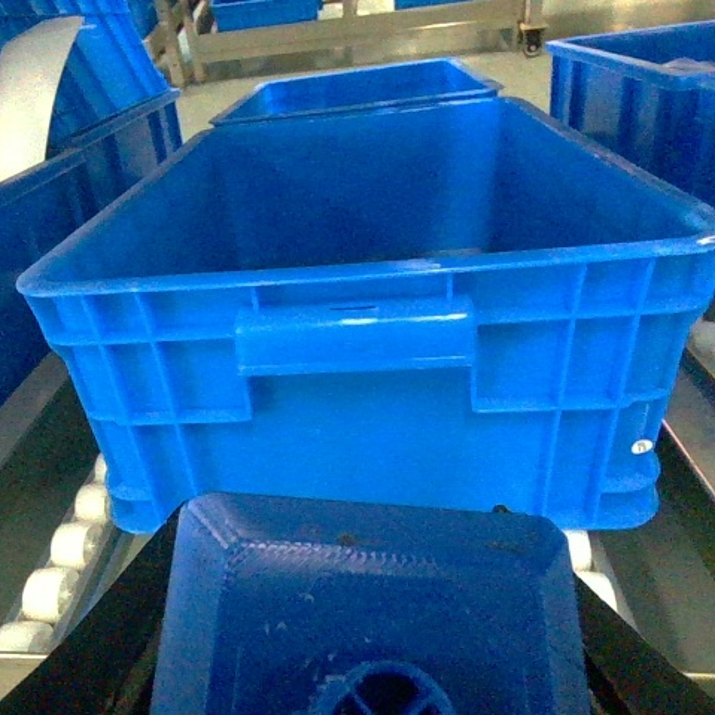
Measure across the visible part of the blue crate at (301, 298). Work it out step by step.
True size ≈ 30.1 cm
Opposite edges: (27, 301), (712, 294)
Size in pixels = √((712 - 27)² + (301 - 294)²) = 685 px
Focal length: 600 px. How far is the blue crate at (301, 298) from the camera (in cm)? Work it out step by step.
Distance = focal length · true size / size in pixels = 600 · 30.1 / 685 = 26.4 cm
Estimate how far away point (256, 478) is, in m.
0.327
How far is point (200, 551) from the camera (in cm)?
6.6
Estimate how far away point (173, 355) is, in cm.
28.6
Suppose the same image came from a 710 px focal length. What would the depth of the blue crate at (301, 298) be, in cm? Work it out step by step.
Distance = focal length · true size / size in pixels = 710 · 30.1 / 685 = 31.2 cm
